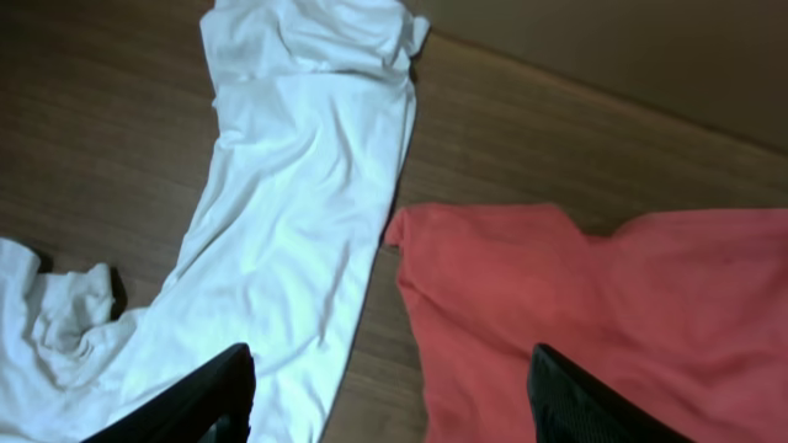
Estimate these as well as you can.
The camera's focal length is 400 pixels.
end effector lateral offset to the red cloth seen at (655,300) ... right by 18 centimetres
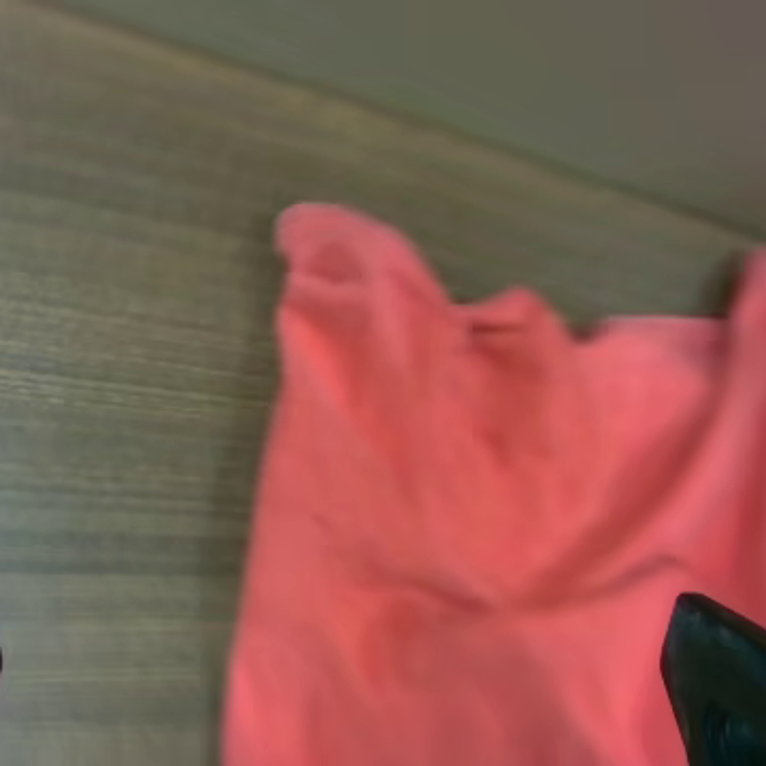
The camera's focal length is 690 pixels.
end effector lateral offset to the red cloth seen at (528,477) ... right by 8 centimetres
